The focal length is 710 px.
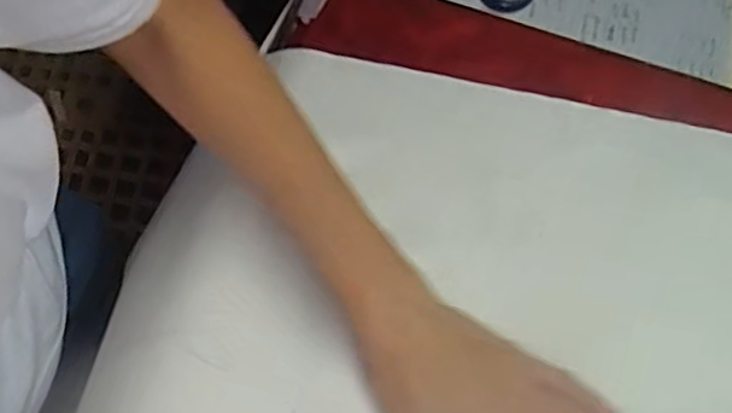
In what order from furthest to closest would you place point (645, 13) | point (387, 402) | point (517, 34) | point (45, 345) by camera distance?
point (645, 13)
point (517, 34)
point (45, 345)
point (387, 402)

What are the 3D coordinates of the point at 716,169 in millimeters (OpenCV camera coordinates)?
(236, -25, 492)

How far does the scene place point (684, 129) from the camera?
1.660ft

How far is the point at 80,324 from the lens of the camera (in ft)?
1.627

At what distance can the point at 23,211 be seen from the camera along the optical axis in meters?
0.344

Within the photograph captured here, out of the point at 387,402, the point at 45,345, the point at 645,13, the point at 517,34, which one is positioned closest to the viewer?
the point at 387,402

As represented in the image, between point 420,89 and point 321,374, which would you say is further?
point 420,89

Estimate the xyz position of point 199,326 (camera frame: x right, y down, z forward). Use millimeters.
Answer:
(-93, 67, 387)

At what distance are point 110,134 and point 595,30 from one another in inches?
34.43

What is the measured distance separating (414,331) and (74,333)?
0.262m

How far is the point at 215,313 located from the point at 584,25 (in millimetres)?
372

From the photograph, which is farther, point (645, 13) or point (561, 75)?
point (645, 13)

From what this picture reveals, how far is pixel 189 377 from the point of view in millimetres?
381

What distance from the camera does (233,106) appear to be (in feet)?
1.203

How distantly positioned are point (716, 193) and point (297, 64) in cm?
29.2

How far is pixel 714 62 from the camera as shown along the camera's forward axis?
58.6cm

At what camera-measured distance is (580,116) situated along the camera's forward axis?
1.613 feet

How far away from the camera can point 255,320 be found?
1.270 feet

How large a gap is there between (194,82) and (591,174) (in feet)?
0.864

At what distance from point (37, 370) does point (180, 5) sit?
0.264 meters

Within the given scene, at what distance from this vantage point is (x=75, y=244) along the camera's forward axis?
50.7 centimetres

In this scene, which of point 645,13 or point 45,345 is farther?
point 645,13

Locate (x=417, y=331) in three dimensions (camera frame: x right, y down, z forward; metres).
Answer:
(0.027, 0.066, 0.378)
